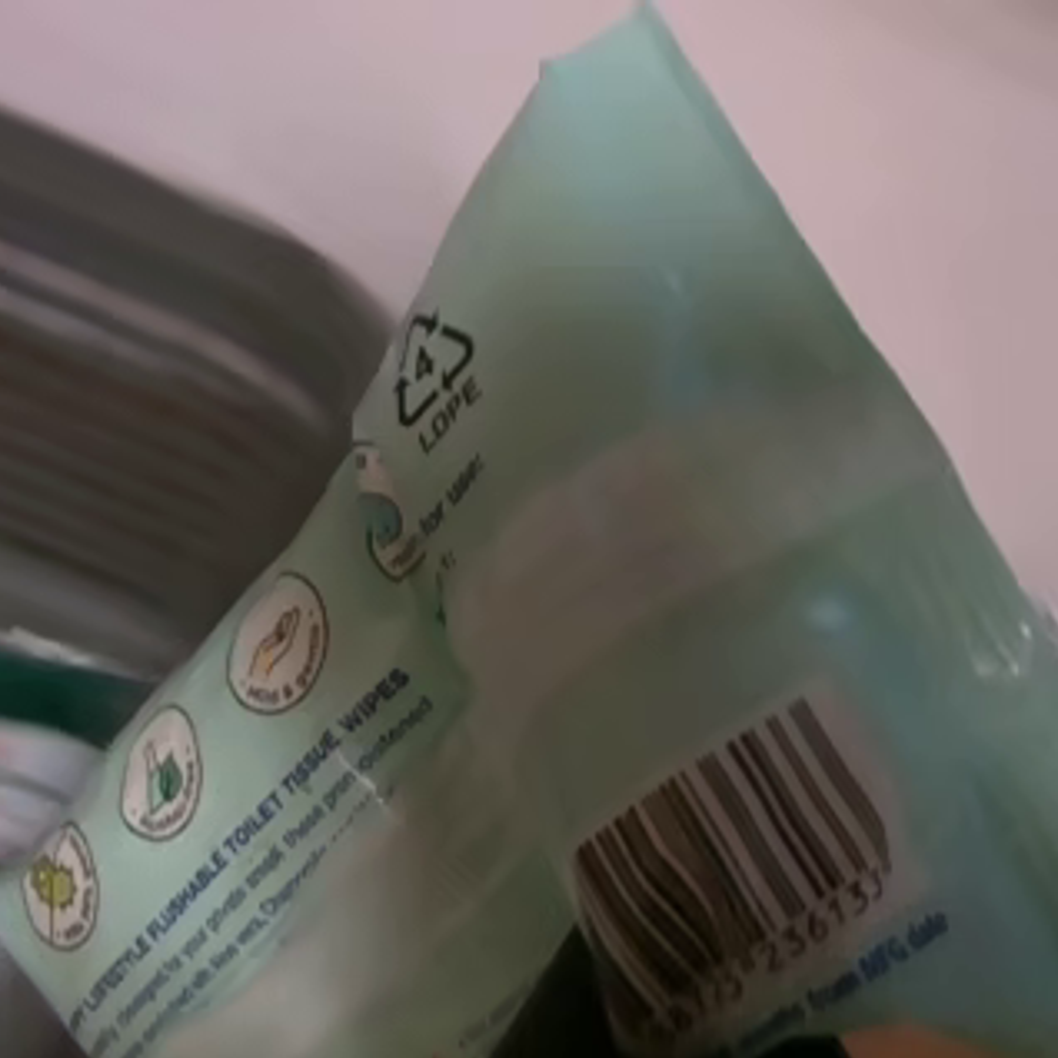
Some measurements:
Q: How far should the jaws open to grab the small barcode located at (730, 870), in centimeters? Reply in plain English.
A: From the image, the width of the small barcode located at (730, 870) is estimated at 1.6 cm.
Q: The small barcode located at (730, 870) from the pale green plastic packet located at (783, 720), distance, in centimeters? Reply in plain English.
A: The distance from the small barcode located at (730, 870) to the pale green plastic packet located at (783, 720) is 1.2 cm.
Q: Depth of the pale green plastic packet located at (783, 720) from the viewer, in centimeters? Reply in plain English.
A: The pale green plastic packet located at (783, 720) is at a depth of 7.7 cm.
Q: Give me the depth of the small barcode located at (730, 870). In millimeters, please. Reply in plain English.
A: In camera coordinates, the small barcode located at (730, 870) has a depth of 79 mm.
